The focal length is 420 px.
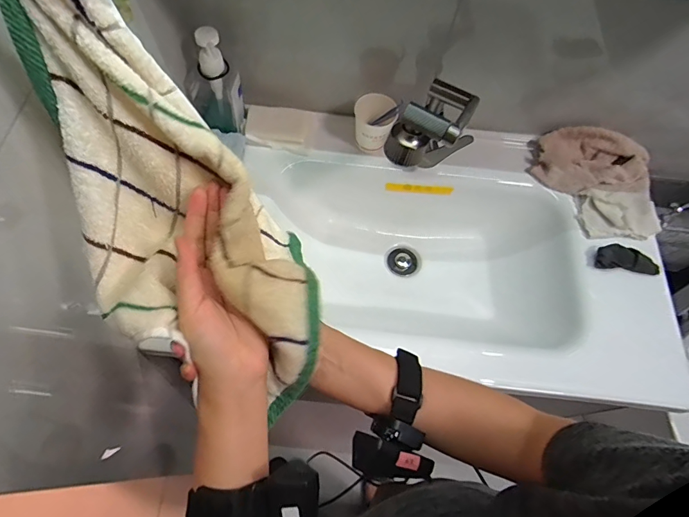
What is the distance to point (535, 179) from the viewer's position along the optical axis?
76.6 centimetres

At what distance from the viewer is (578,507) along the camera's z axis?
293 mm

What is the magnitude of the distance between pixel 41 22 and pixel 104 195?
11.8 cm

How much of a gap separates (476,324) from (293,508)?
0.537 meters

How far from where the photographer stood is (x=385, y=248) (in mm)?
846

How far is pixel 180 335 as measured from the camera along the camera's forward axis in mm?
307

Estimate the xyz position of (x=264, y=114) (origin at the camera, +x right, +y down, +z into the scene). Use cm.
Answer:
(-14.5, -25.8, 75.5)

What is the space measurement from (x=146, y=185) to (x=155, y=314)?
0.362ft

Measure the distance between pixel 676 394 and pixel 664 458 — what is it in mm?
445

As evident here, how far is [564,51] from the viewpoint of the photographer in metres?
0.968

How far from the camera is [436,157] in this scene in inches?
27.72

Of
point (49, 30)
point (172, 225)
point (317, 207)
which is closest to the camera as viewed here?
point (49, 30)

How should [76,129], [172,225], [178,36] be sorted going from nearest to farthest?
[76,129] → [172,225] → [178,36]

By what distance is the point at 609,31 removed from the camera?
1028 millimetres

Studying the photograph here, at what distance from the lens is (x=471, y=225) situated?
812 mm

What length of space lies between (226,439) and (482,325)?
0.545 metres

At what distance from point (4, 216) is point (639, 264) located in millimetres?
823

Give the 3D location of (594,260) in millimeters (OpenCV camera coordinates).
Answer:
(399, 3, 699)

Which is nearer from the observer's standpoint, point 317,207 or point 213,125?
point 213,125

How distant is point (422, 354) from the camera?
2.252 ft

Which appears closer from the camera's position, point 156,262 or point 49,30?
point 49,30

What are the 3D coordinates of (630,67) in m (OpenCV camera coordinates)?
(0.728, -0.488, 1.119)

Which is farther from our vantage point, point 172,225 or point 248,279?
point 172,225
